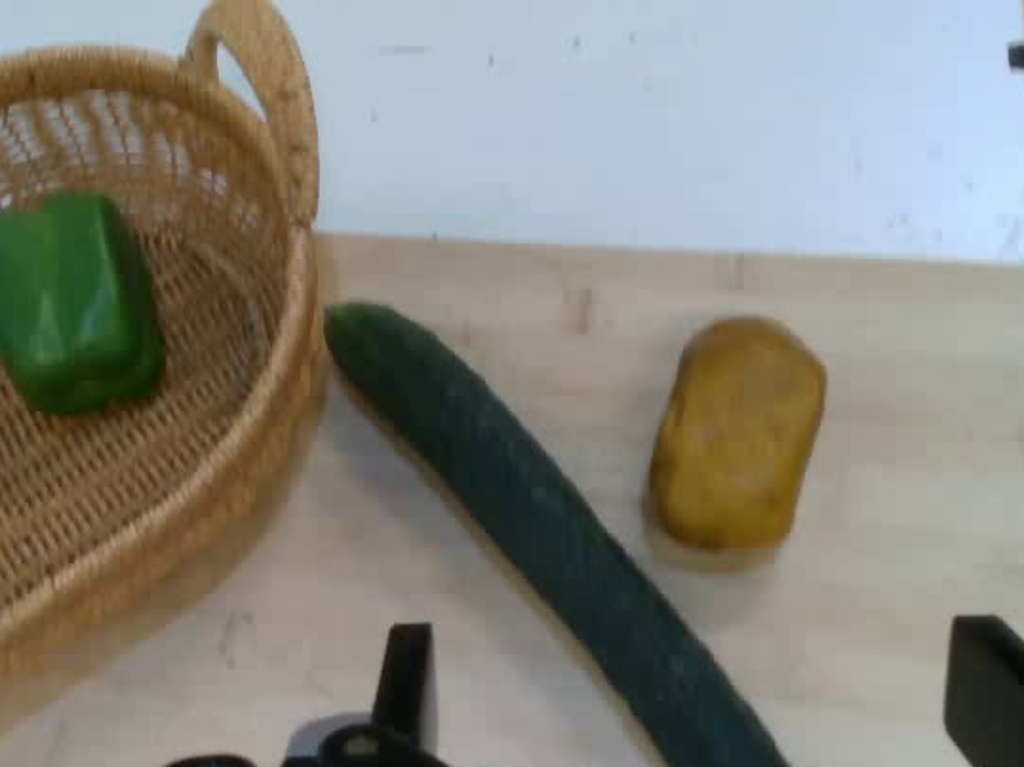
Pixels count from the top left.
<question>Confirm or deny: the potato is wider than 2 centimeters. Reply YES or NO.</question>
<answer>YES</answer>
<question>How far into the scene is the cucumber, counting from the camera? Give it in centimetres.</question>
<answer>42</answer>
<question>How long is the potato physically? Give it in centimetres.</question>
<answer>9</answer>
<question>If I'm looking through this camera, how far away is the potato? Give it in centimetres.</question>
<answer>41</answer>
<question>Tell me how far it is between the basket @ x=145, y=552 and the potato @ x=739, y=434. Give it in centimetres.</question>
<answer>22</answer>
